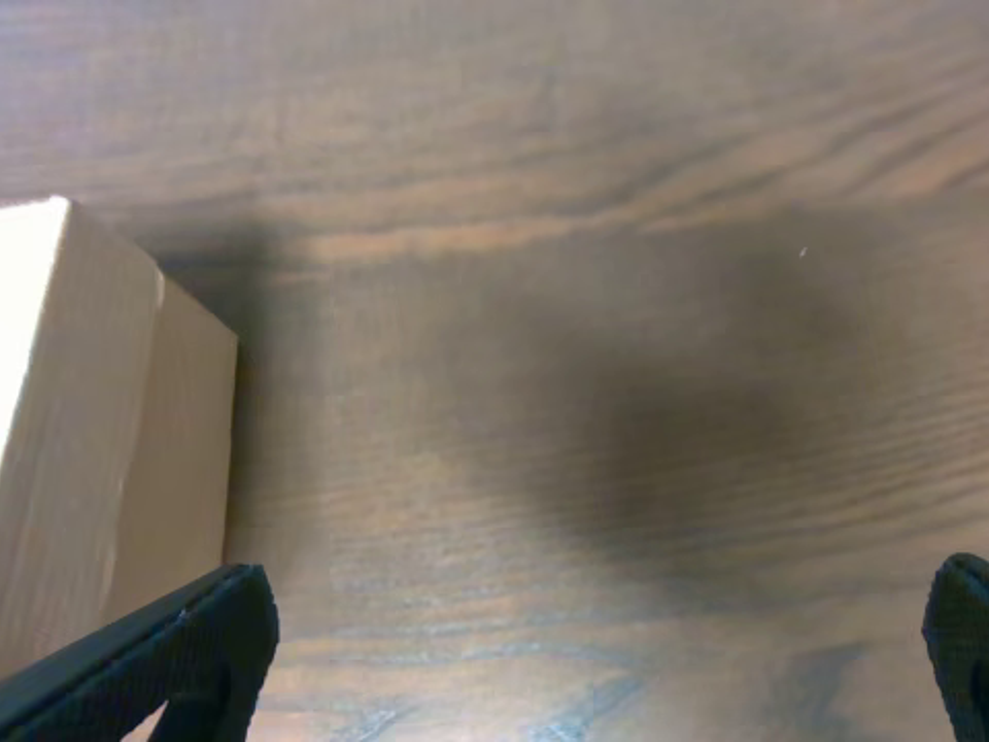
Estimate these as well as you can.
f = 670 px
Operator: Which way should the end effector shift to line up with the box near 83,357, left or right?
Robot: left
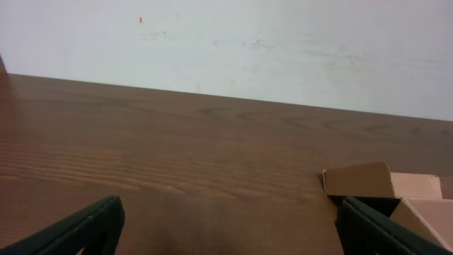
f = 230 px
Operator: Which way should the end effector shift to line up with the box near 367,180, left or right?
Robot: right
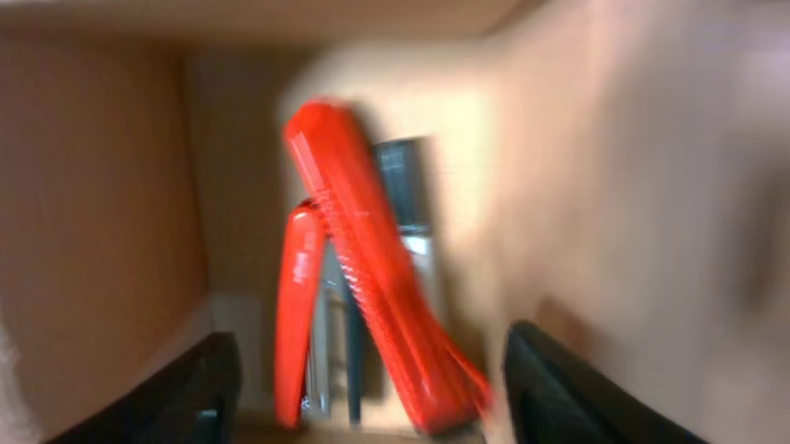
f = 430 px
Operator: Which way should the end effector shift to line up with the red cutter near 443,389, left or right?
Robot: right
